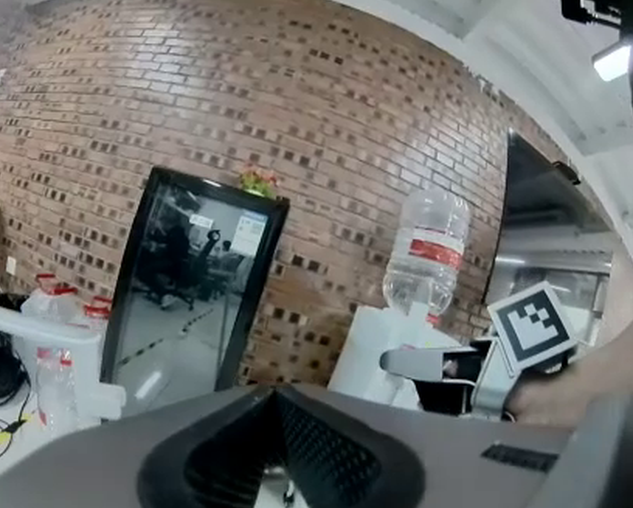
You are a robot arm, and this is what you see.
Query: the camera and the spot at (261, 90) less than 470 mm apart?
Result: no
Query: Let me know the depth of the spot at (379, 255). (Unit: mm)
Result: 1101 mm
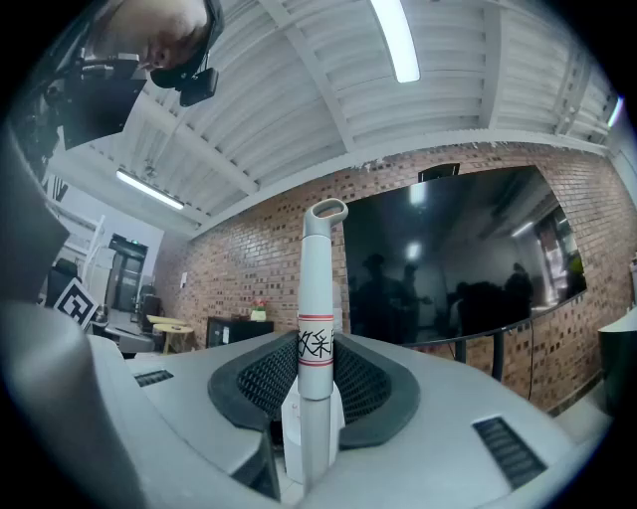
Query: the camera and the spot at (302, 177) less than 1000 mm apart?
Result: no
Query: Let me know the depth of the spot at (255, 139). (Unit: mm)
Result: 1502 mm
